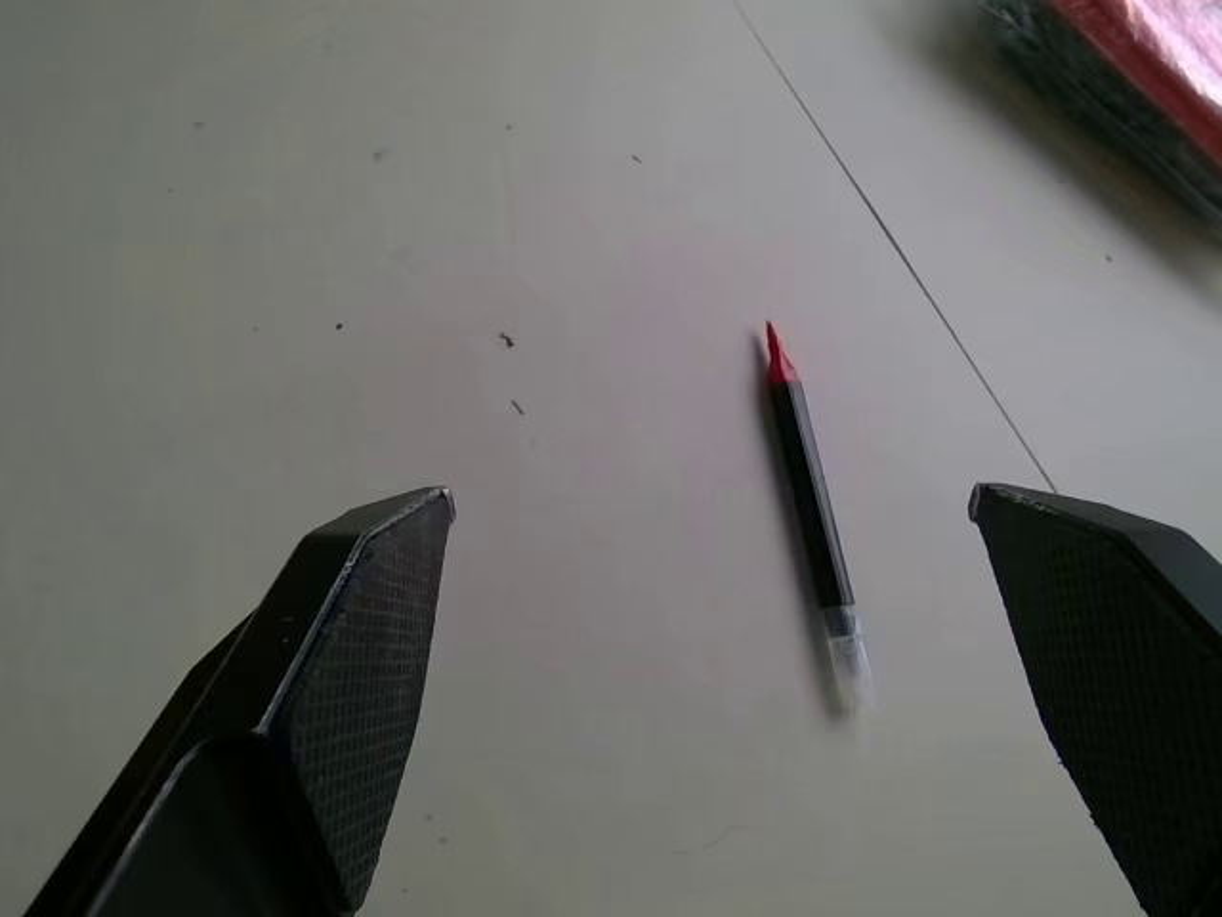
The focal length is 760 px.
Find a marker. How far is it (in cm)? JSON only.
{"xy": [846, 644], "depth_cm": 24.4}
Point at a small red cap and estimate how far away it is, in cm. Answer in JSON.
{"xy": [783, 371], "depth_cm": 26.6}
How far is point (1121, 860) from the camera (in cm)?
7.2
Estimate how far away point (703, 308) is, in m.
0.28
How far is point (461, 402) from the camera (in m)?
0.24
